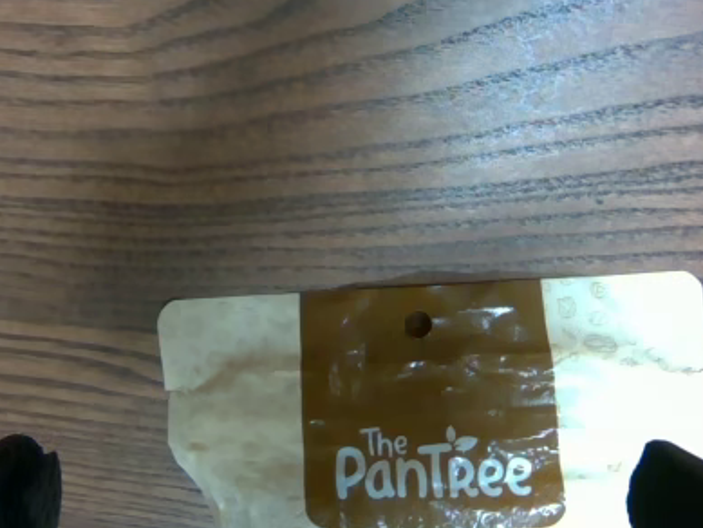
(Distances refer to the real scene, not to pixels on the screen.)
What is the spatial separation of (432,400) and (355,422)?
0.022m

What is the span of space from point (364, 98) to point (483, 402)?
0.088 m

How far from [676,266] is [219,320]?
13.2 cm

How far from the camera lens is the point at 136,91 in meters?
0.160

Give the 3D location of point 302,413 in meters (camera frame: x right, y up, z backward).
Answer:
(-0.014, -0.043, -0.169)

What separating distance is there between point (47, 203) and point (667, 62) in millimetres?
175

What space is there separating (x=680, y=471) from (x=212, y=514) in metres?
0.154

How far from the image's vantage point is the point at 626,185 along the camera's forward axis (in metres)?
0.161

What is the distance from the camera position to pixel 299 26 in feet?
0.504

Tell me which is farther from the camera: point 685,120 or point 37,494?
point 685,120

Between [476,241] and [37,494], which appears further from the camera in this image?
[476,241]

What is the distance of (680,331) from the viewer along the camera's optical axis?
0.554ft

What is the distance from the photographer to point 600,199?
0.534ft

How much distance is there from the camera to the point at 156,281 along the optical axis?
17.5 centimetres

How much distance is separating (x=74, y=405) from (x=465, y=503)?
12.6cm

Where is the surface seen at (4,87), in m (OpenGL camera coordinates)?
(-0.098, 0.050, -0.161)

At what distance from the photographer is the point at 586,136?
15.8cm

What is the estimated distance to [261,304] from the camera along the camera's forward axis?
0.175 meters

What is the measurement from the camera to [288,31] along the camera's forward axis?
6.07 inches

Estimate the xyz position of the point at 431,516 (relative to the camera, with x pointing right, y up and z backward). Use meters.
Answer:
(0.021, -0.069, -0.160)
